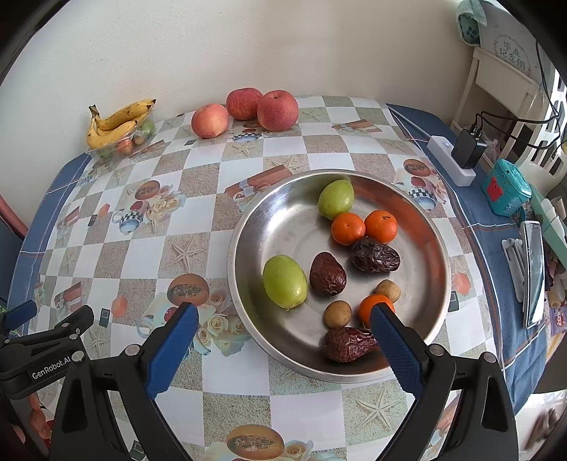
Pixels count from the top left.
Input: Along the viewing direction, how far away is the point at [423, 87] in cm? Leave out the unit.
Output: 36.4
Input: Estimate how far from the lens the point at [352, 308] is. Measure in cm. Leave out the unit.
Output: 20.0
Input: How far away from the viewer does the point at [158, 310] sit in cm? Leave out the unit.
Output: 20.5
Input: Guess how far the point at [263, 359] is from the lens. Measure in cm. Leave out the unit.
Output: 18.0
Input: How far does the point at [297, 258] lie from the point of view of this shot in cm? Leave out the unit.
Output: 23.0
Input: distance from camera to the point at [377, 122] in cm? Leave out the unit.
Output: 36.7
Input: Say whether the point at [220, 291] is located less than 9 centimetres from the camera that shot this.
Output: no
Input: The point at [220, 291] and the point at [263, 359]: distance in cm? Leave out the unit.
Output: 8.1
